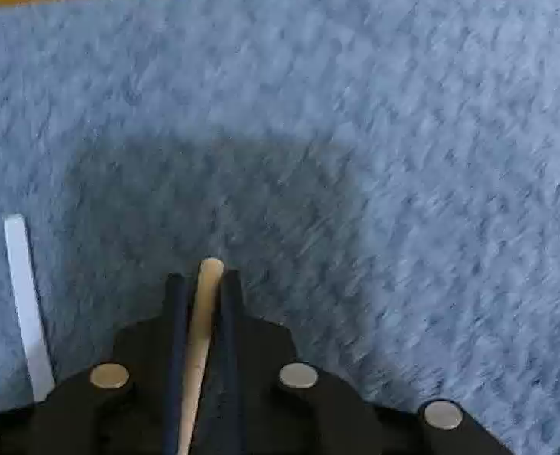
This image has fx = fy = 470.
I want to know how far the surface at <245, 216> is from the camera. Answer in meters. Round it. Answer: 0.14
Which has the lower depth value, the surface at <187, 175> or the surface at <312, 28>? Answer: surface at <187, 175>
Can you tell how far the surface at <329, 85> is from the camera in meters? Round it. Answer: 0.16
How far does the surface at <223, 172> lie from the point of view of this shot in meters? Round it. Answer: 0.15
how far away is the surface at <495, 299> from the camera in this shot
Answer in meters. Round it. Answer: 0.13
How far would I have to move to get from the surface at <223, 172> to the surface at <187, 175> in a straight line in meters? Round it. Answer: 0.01
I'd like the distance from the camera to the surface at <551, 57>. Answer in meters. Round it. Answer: 0.17
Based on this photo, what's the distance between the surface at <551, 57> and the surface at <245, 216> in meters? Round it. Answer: 0.15
